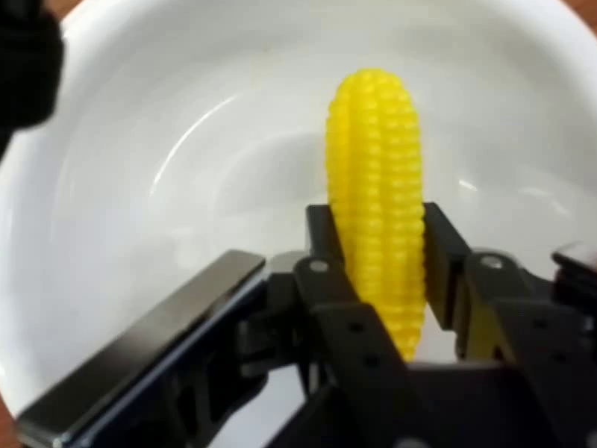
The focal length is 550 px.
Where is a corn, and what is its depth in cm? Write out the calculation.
Location: (374, 156)
Edges: (333, 216), (423, 213)
Size in the image = √((423 − 333)² + (216 − 213)²) = 90 px
True size ≈ 2.5 cm
Distance from the camera = focal length × true size / size in the image = 550 × 2.5 / 90 = 15.3 cm
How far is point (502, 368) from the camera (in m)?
0.09
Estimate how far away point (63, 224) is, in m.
0.19
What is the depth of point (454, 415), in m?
0.09
